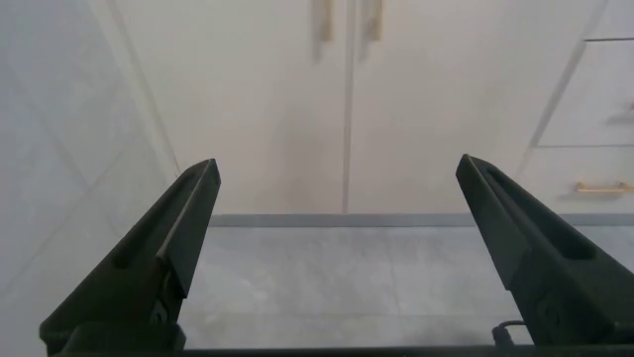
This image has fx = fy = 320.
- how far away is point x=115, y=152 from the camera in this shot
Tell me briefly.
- From where the picture was taken, point x=115, y=152 is about 598 mm away.
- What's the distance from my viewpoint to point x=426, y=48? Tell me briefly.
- Measured from the camera, point x=426, y=48 is 567 mm away.
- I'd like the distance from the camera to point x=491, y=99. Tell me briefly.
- Point x=491, y=99 lies at roughly 627 mm from the camera.
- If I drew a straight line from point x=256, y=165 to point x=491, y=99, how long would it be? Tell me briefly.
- Point x=256, y=165 and point x=491, y=99 sit about 512 mm from each other.
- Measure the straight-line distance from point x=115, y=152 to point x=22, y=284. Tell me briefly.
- The distance from point x=115, y=152 to point x=22, y=284 is 258 mm.
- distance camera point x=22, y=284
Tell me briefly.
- Point x=22, y=284 sits 428 mm from the camera.
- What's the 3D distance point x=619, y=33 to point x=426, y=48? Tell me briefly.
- Point x=426, y=48 lies at a distance from point x=619, y=33 of about 320 mm.
